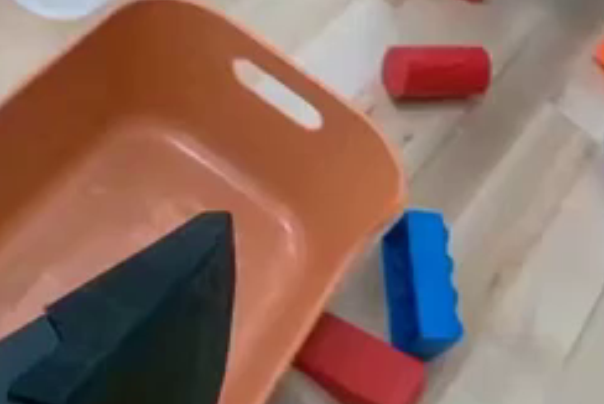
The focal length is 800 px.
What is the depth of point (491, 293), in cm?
42.0
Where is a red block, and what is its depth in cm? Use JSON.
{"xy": [370, 375], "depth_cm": 35.1}
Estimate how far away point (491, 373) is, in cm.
39.3
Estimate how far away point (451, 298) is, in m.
0.37
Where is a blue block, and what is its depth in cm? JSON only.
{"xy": [419, 266], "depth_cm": 37.4}
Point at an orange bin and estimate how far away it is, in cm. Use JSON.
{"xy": [172, 125], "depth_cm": 38.9}
